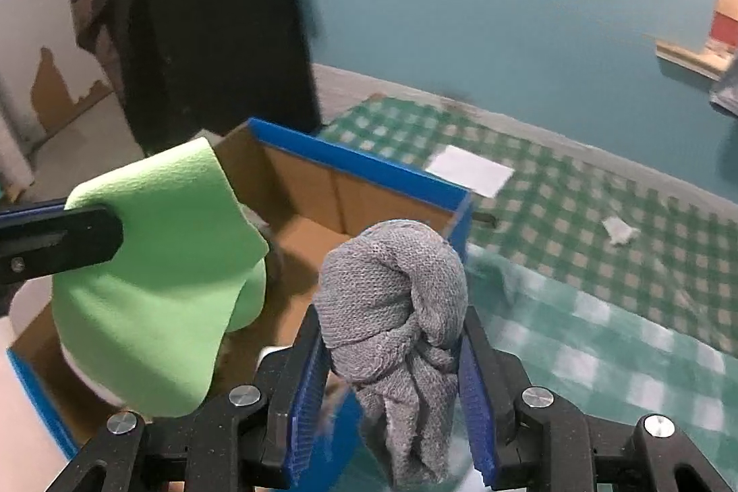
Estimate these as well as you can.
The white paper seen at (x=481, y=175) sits 97.2 cm from the camera.
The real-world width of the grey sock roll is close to 3.1 cm.
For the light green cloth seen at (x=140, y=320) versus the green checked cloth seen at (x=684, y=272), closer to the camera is the light green cloth.
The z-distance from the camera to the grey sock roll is 10.0 cm.
